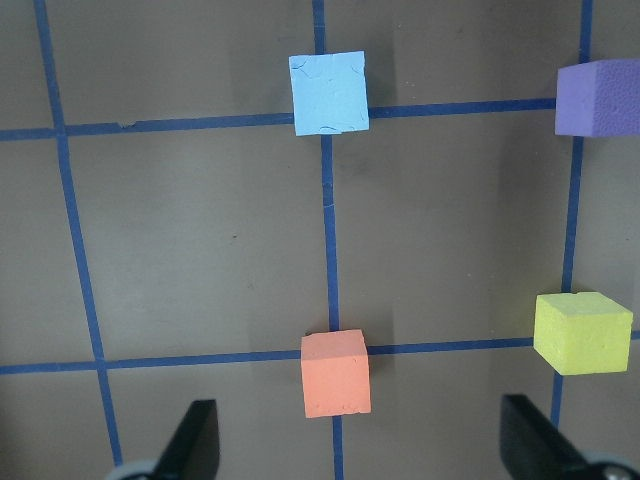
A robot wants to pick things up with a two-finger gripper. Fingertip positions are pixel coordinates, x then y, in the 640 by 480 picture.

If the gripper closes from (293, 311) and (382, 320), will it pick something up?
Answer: No

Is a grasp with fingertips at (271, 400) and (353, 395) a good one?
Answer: No

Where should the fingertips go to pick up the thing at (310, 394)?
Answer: [[293, 374], [377, 367]]

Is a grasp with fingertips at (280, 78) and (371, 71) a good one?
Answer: Yes

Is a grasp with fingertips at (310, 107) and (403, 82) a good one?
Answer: No

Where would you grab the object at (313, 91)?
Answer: [[281, 101], [375, 93]]

